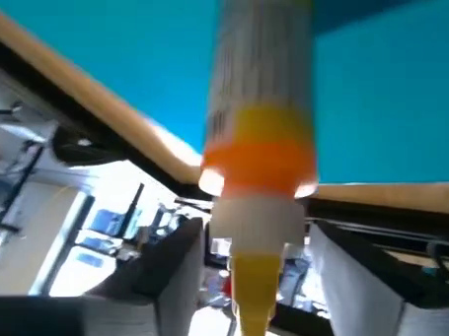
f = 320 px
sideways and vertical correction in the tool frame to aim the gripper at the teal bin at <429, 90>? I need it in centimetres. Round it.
You'd move 8 centimetres right and 4 centimetres up.
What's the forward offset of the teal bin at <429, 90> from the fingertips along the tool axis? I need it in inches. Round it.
Approximately 2 inches.
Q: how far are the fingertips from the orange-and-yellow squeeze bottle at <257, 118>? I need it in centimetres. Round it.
4 centimetres in a straight line.
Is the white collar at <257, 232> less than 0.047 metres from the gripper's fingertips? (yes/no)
yes
